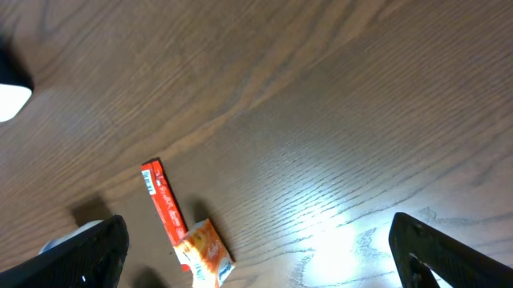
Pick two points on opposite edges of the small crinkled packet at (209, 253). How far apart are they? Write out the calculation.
Real span ≈ 5.0 cm
Opposite edges: (189, 266), (223, 246)
Apparent span = √((223 − 189)² + (266 − 246)²) = 39 px
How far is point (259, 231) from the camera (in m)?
0.320
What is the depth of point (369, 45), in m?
0.240
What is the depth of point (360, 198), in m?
0.275
